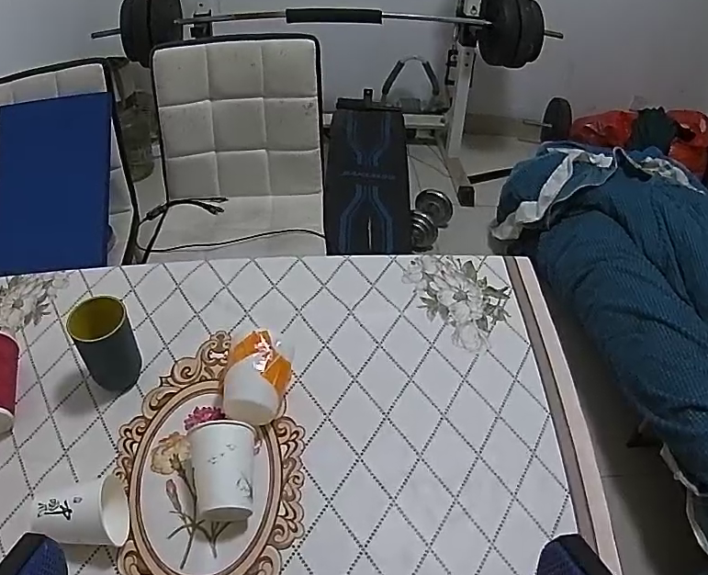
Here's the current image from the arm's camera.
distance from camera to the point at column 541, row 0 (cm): 210
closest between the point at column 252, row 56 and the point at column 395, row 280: point at column 395, row 280
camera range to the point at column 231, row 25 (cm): 199
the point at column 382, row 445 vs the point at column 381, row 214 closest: point at column 382, row 445
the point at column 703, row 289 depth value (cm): 135
